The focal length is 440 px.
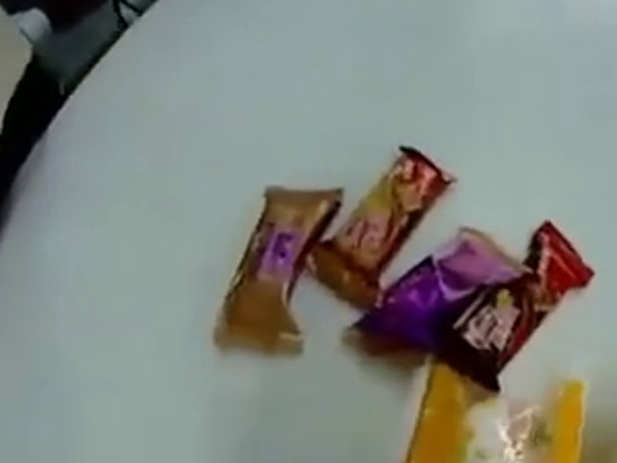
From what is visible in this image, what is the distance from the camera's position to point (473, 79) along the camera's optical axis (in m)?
0.26

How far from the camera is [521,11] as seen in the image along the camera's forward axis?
309mm

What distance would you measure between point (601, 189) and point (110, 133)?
31.4 centimetres

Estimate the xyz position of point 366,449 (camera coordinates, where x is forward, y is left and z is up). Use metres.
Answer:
(0.163, -0.022, -0.089)

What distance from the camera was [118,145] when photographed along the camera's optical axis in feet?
0.88

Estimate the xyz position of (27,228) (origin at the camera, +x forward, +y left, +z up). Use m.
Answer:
(0.249, 0.188, 0.011)

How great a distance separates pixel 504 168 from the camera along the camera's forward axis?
225 mm

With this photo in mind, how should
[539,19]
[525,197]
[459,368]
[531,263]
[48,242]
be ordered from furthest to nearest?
[539,19], [48,242], [525,197], [531,263], [459,368]

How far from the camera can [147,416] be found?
181 mm

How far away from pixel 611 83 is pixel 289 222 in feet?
0.86

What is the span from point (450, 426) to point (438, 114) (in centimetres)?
17.8

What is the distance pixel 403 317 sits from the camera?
17.3cm

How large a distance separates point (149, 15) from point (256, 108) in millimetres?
196

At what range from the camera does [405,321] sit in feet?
0.56

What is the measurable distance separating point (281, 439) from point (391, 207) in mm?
116

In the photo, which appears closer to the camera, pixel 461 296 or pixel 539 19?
pixel 461 296

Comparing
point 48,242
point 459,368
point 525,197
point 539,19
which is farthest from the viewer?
point 539,19

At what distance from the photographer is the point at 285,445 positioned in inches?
6.63

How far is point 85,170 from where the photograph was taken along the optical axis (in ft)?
0.86

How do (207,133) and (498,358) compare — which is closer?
(498,358)

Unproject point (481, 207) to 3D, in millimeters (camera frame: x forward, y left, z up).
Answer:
(214, -88, 14)

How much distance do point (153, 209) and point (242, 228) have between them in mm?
57
